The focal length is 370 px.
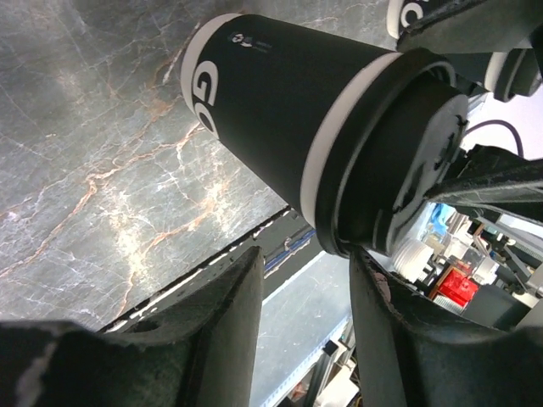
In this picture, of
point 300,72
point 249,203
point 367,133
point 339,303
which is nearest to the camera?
point 367,133

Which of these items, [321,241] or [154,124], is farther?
[154,124]

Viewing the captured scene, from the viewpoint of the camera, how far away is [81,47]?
0.490 feet

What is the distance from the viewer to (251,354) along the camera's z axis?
0.11m

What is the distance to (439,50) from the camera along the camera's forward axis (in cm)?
16.9

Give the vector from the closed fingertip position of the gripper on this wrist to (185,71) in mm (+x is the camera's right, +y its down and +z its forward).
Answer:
(-54, -82, 31)

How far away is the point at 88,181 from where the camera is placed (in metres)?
0.18

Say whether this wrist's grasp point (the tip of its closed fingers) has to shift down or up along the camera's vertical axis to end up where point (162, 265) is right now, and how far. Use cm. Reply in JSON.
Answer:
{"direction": "down", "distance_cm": 2.3}

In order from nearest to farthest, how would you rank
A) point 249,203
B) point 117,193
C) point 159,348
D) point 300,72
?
point 159,348, point 300,72, point 117,193, point 249,203

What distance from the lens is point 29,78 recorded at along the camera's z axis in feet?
0.47

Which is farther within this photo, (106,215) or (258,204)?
(258,204)

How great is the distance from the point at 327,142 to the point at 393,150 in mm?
21

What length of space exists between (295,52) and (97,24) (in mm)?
78

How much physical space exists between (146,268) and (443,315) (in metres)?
0.21

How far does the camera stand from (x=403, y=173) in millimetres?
114

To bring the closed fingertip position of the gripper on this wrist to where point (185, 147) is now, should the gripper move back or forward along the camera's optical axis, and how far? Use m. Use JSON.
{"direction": "forward", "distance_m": 0.065}

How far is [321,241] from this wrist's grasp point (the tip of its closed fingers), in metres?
0.01

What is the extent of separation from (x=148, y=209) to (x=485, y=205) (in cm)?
17.7

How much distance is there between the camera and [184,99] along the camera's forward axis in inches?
7.66

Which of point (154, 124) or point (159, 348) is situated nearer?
point (159, 348)

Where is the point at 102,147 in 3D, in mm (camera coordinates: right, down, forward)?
(-78, -26, 178)

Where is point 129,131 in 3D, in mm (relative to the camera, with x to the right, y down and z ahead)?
(-68, -35, 184)

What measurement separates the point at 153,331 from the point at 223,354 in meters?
0.02

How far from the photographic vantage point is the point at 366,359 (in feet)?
0.32

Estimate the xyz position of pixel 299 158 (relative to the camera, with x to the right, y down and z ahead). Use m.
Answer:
(0.010, -0.016, 0.130)

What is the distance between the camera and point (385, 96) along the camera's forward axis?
11.3 centimetres

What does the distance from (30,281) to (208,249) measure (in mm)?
116
